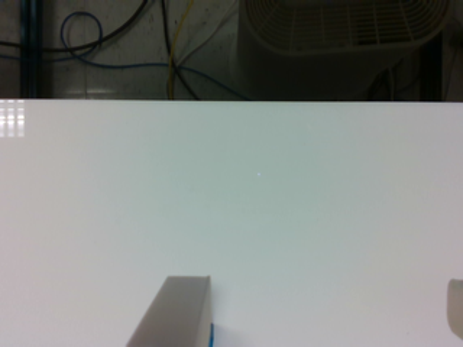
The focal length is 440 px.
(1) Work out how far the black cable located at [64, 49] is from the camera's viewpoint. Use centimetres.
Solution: About 128.3 centimetres
